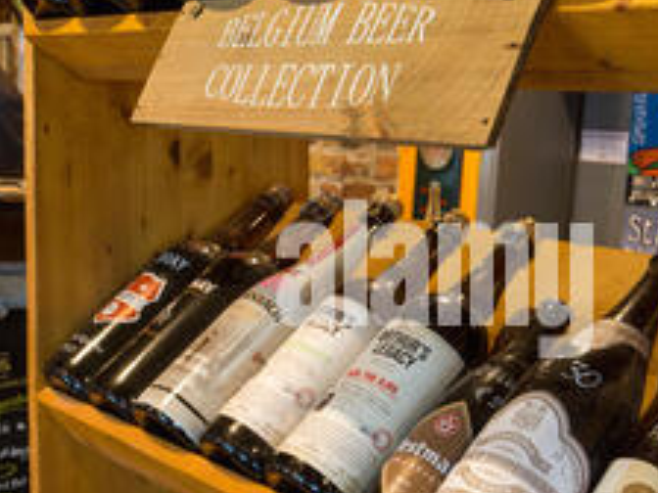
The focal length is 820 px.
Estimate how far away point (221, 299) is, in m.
1.06
